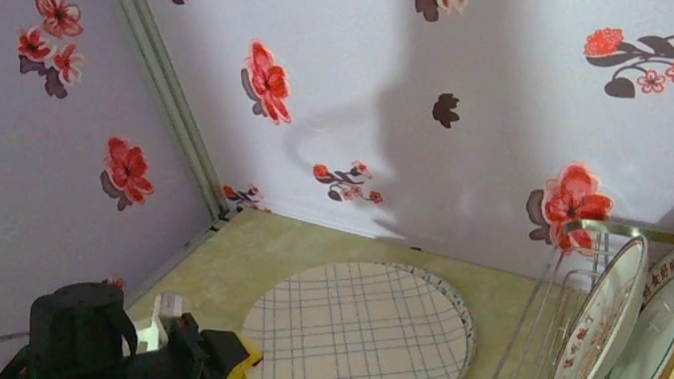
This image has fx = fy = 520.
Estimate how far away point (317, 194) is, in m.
0.794
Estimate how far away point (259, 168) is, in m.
0.843
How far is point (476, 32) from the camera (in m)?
0.509
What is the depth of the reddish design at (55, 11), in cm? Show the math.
Physical size ~ 4.4 cm
Edge pixels: (42, 16), (74, 5)
Size in the image = sqrt((74 - 42)**2 + (16 - 5)**2) = 34 px
Distance from the camera = focal length * physical size / size in the image = 520 * 4.4 / 34 = 67.3 cm
